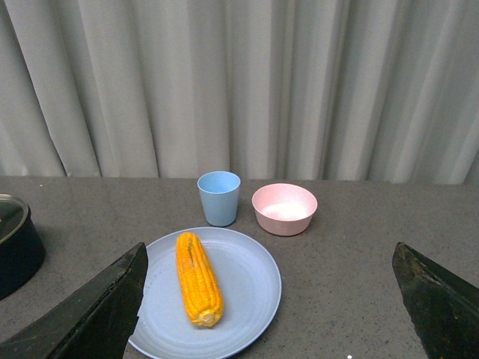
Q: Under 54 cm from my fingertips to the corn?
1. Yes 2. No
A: 1
